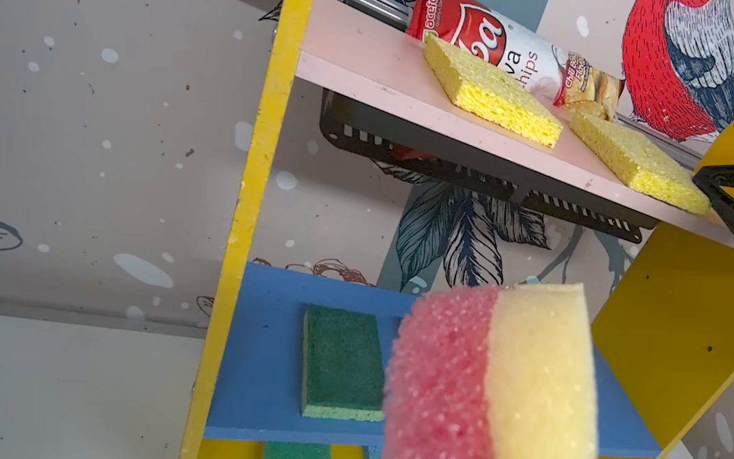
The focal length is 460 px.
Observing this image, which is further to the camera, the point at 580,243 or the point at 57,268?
the point at 580,243

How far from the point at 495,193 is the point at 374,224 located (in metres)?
0.223

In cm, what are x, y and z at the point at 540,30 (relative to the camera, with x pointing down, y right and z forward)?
(-22.6, 21.2, 53.8)

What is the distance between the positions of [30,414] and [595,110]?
619 mm

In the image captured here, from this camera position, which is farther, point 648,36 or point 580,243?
point 580,243

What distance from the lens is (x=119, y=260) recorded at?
0.628 m

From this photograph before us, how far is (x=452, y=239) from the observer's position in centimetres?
67.2

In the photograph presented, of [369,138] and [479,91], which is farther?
[369,138]

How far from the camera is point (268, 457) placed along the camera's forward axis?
1.596ft

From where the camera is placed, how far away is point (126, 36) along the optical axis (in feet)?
1.691

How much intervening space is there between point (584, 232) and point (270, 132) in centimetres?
58.6

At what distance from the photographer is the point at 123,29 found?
20.18 inches

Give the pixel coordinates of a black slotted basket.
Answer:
(481,173)

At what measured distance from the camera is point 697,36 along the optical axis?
0.547m

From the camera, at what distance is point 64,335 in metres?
0.590

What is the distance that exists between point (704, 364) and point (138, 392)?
62.1cm

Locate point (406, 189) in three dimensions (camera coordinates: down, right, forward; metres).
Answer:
(-0.050, 0.059, 0.626)

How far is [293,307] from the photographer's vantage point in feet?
1.652
